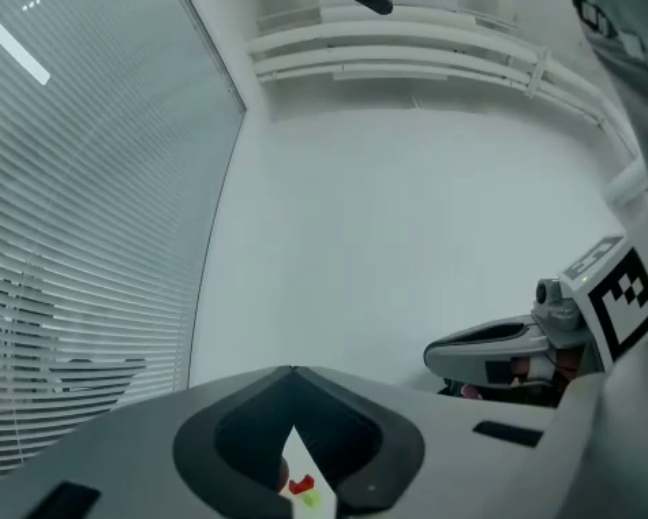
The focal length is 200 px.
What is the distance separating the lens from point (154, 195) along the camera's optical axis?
51.4 centimetres

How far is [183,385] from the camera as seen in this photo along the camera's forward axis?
59.1 centimetres

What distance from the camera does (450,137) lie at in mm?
1094

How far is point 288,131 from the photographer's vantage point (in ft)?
4.10

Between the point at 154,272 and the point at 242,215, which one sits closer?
the point at 154,272

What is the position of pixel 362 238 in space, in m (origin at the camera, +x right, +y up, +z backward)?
(0.173, 0.096, -0.928)

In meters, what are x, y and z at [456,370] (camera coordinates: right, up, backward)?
(0.104, -0.084, -0.135)

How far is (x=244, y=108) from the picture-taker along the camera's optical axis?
41.58 inches

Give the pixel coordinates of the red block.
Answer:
(304, 484)

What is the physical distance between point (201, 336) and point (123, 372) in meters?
0.38

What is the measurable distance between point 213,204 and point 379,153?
0.92m

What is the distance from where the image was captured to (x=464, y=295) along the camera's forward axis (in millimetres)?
819

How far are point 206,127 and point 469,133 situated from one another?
1.54 meters

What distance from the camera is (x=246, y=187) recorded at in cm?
100.7

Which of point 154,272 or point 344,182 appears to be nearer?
point 154,272

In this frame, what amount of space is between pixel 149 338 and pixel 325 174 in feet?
3.51

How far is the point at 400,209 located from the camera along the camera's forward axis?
958 mm
